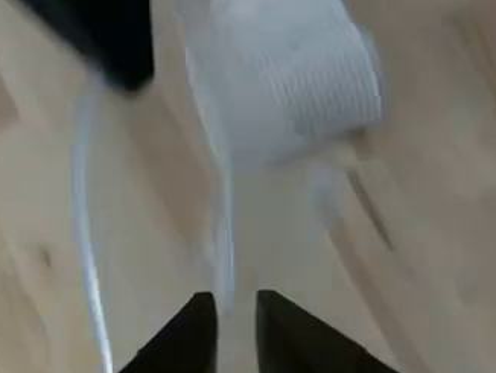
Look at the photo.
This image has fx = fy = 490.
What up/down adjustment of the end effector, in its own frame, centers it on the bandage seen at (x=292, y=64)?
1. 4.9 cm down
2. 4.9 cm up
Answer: 2
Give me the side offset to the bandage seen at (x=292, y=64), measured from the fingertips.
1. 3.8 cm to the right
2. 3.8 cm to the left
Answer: 1
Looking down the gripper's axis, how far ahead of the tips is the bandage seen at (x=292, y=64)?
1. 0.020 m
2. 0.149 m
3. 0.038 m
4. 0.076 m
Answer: 2
